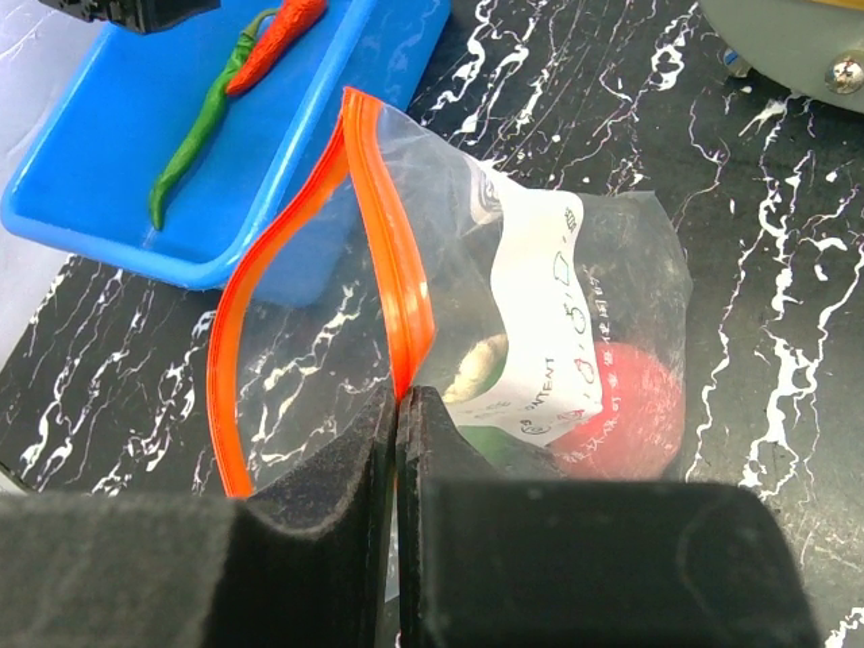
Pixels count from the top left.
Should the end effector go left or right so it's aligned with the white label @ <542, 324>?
right
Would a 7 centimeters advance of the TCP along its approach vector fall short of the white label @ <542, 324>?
No.
